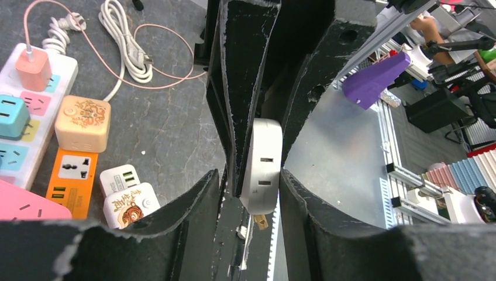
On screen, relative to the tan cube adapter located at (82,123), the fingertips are lower.
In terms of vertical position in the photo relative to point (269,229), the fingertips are further up.
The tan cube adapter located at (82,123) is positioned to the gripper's left.
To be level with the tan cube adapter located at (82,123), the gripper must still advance 0.14 m.
